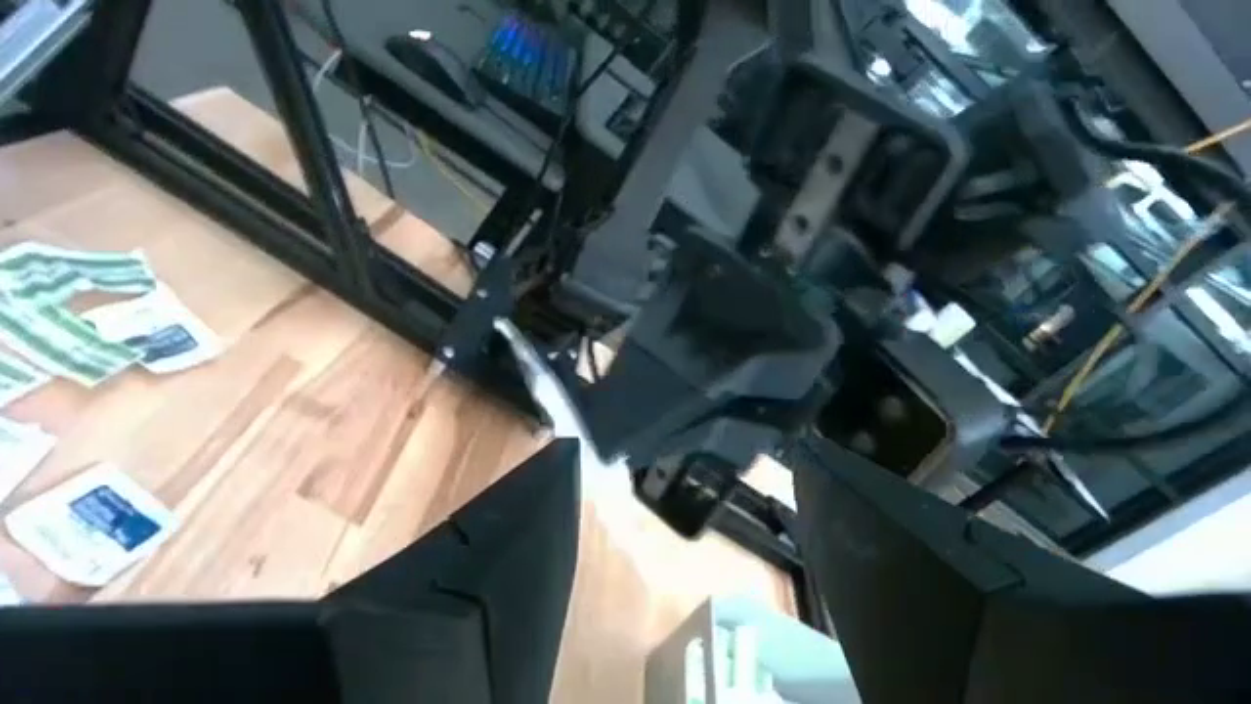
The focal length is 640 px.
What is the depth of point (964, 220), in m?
0.23
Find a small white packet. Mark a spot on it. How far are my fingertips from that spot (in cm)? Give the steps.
Where the fingertips would meet: pixel (698, 458), depth ≈ 10.9 cm
Small white packet: pixel (88, 527), depth ≈ 29.2 cm
Forward = object depth − fingertip depth = 29.2 − 10.9 = 18.3 cm
Right of the fingertips ≈ -26.6 cm
Down from the fingertips ≈ 6.4 cm
Straight-line distance = √(forward² + right² + down²) = √(18.3² + (-26.6)² + 6.4²) = 32.9 cm
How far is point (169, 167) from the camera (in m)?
0.46
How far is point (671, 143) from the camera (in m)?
0.49
